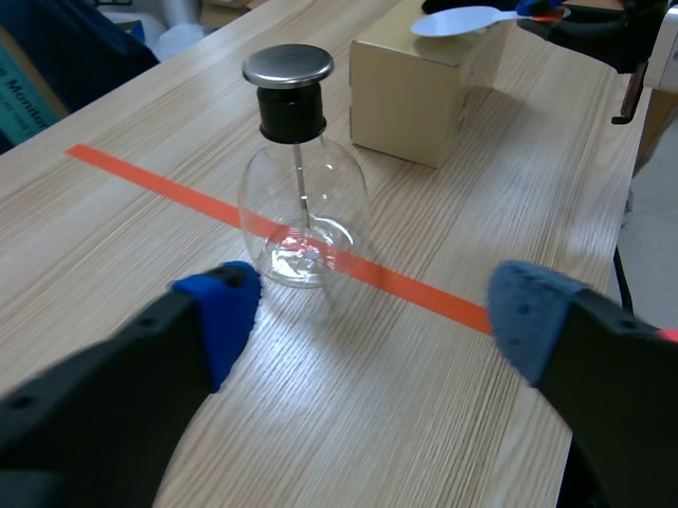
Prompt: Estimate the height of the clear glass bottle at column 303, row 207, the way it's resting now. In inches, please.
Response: It's 6.1 inches tall.

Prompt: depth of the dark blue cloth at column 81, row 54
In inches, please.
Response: About 21.0 inches from the camera.

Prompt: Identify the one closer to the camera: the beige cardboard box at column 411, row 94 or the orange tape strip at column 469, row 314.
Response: the orange tape strip

